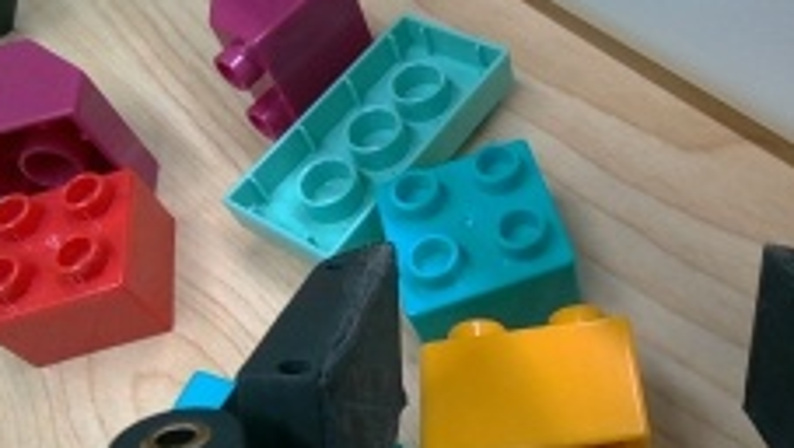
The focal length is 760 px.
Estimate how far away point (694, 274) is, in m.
0.149
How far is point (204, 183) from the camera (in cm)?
18.3
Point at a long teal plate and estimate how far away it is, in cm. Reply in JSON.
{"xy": [372, 159], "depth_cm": 16.3}
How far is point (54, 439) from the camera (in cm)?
15.2
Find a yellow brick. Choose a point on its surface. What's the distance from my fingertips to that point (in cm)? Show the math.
Where the fingertips would meet: pixel (575, 324), depth ≈ 11.2 cm
Yellow brick: pixel (533, 414), depth ≈ 10.6 cm
Forward = object depth − fingertip depth = 10.6 − 11.2 = -0.6 cm
Right of the fingertips ≈ -0.6 cm
Down from the fingertips ≈ 1.2 cm
Distance = √(forward² + right² + down²) = √((-0.6)² + (-0.6)² + 1.2²) = 1.5 cm
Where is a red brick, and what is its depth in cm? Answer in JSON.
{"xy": [75, 264], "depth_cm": 15.2}
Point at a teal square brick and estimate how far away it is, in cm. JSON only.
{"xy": [477, 257], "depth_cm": 13.6}
